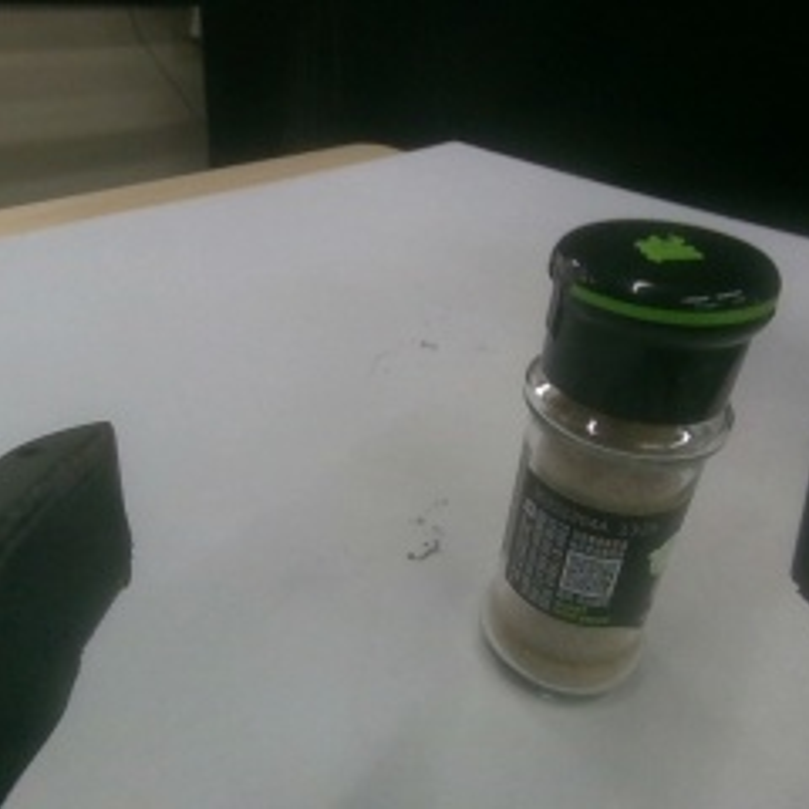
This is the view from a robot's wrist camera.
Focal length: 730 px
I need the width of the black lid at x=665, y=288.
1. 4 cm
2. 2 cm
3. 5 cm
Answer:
1
